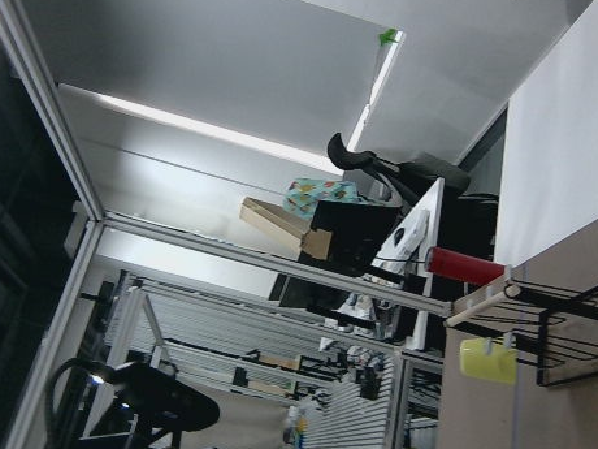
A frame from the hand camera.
which of the point at [423, 233] and the point at [507, 220] does the camera see from farther away
Tell me briefly.
Looks like the point at [423, 233].
Of the point at [586, 436] and the point at [51, 128], is the latter farther from the camera? (yes/no)
yes
Could you check which is nearer to the camera, the point at [489, 264] or the point at [537, 327]? Answer in a sentence.
That would be the point at [537, 327].
What is the Euclidean distance between the point at [579, 260] and the point at [489, 264]? Measure in mm. Tell me briefly.
441 millimeters
The point at [423, 233] is how far from the point at [507, 220]? Measure in mm. Tell me briefly.
Estimated: 775 millimeters.
how far apart the point at [51, 128] and the point at [586, 436]
Measure in mm. Tell me briefly.
~980 millimeters
